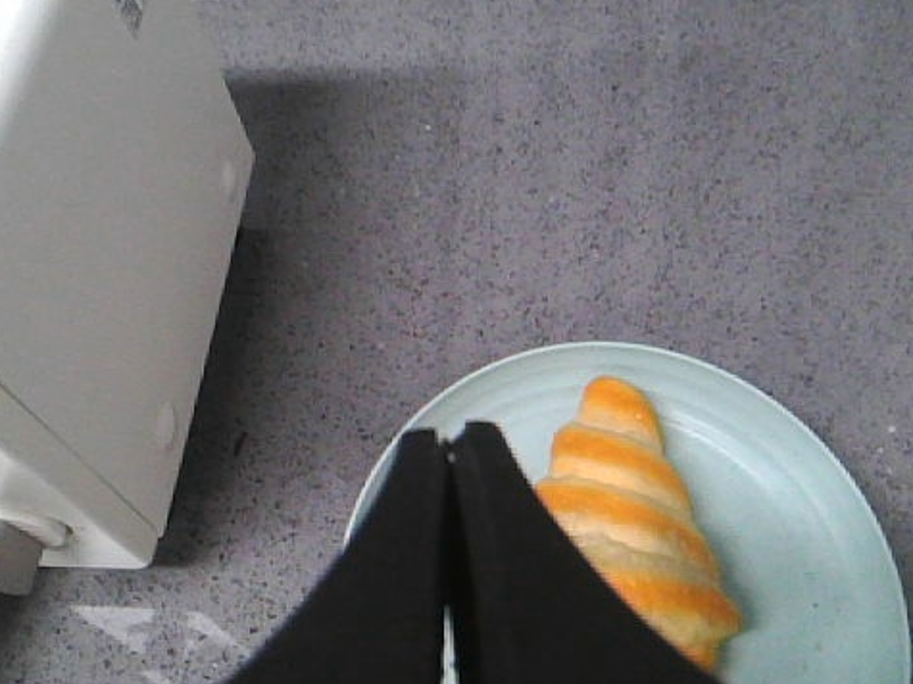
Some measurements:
The gripper-frame move from the fingertips to the bread at pixel x=633, y=523 is 6.3 centimeters to the right, 13.5 centimeters down and 17.3 centimeters forward.
The gripper-frame move from the fingertips to the pale green plate at pixel x=815, y=610 is 13.3 centimeters to the right, 17.6 centimeters down and 17.7 centimeters forward.
